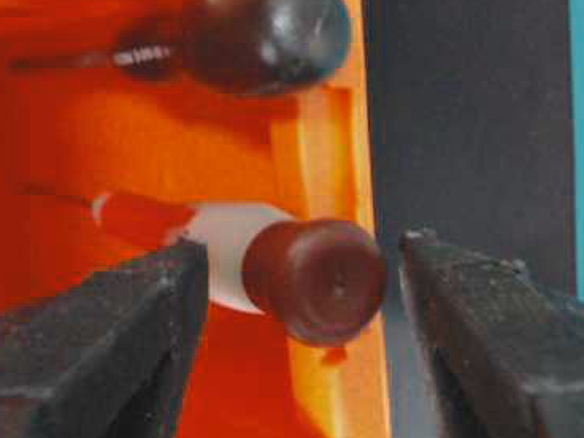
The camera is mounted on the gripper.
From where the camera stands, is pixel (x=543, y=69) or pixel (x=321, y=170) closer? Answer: pixel (x=321, y=170)
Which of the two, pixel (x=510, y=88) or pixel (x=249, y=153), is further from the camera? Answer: pixel (x=510, y=88)
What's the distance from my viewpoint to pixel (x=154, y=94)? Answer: 25.5 cm
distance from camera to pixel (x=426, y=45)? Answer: 34.9 cm
